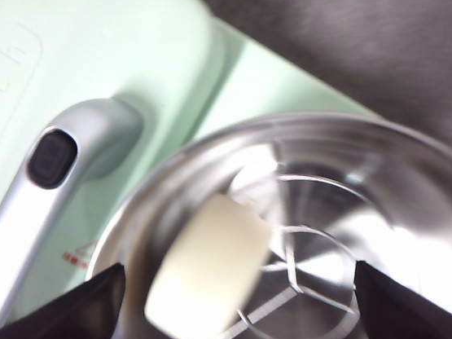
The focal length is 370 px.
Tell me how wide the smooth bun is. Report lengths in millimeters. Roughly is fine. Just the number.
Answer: 34
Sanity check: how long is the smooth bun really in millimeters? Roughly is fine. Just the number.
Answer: 59
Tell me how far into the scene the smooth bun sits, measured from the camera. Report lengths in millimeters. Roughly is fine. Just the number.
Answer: 134
